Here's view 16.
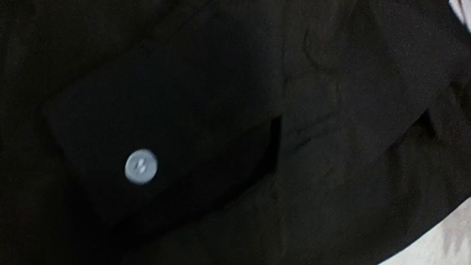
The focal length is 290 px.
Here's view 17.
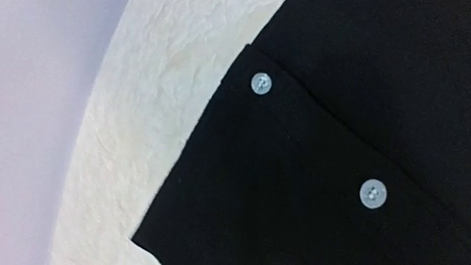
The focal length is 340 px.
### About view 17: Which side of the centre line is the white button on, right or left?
Right

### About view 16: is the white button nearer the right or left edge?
Left

